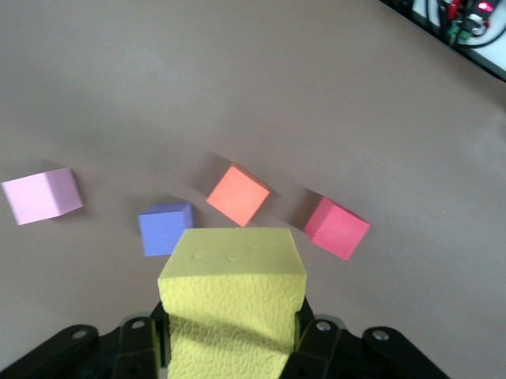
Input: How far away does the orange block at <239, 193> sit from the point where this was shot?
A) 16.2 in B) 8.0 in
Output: A
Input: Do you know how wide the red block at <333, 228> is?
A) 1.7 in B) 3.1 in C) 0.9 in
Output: B
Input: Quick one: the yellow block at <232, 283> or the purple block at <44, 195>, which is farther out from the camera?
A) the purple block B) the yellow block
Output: A
